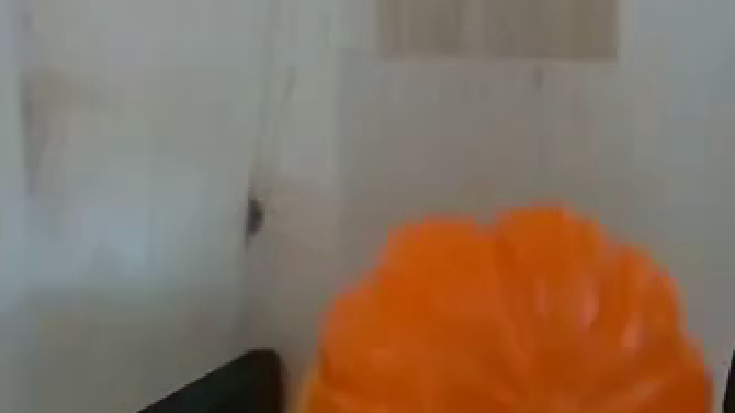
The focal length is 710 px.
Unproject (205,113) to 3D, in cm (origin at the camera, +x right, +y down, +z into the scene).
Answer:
(-2.4, -1.4, 10.8)

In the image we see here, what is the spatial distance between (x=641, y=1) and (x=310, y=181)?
5.8cm

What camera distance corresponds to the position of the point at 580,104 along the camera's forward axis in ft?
0.358

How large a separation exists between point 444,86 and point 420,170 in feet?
0.043

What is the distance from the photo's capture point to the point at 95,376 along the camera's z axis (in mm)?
108

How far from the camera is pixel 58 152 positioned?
10.8 centimetres

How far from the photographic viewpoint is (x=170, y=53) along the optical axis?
10.8 cm

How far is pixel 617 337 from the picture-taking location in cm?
8.8

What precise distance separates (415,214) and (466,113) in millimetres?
17

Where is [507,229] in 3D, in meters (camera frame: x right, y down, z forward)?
(0.019, 0.003, 0.095)

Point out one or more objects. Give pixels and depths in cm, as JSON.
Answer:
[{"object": "ribbed orange fruit", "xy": [503, 403], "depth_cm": 8.6}]

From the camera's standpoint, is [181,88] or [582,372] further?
[181,88]

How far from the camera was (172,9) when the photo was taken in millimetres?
108

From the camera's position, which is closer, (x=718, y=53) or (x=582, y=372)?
(x=582, y=372)

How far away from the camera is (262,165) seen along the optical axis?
10.8 centimetres

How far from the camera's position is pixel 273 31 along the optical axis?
4.27 inches
